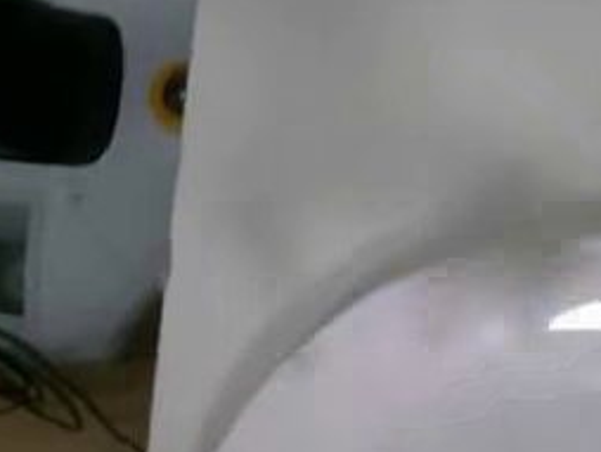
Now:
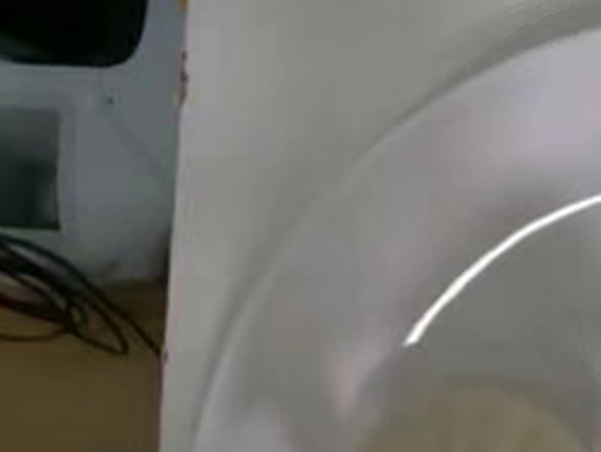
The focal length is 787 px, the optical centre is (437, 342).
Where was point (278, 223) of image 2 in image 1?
[242, 379]
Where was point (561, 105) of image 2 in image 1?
[470, 301]
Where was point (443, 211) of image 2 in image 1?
[376, 381]
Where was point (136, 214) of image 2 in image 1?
[98, 303]
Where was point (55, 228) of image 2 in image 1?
[19, 313]
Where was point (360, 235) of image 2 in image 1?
[310, 399]
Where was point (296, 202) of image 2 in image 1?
[258, 362]
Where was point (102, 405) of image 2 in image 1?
out of view
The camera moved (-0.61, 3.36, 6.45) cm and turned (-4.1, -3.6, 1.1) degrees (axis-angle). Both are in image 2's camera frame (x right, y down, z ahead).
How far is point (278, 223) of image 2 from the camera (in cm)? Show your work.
In image 1: (242, 379)
Lens distortion: small
Without the rotation = (242, 379) rotated by (4.1, 3.6, -1.1) degrees = (294, 326)
Shift in y = 326 - 223 = 103 px
Pixels from centre = 326 - 342 = -16 px
Depth = (focal length · move down - pixels from centre · move ahead) / shift = (787 · 3.36 - (-16) · 6.45) / 103 = (2644.32 - (-103.2)) / 103 = 2747.52 / 103 = 26.7 cm
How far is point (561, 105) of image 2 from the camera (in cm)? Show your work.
In image 1: (470, 301)
Lens distortion: small
Without the rotation = (470, 301) rotated by (4.1, 3.6, -1.1) degrees = (519, 243)
Shift in y = 243 - 105 = 138 px
Pixels from centre = 243 - 342 = -99 px
Depth = (focal length · move down - pixels from centre · move ahead) / shift = (787 · 3.36 - (-99) · 6.45) / 138 = (2644.32 - (-638.55)) / 138 = 3282.87 / 138 = 23.8 cm
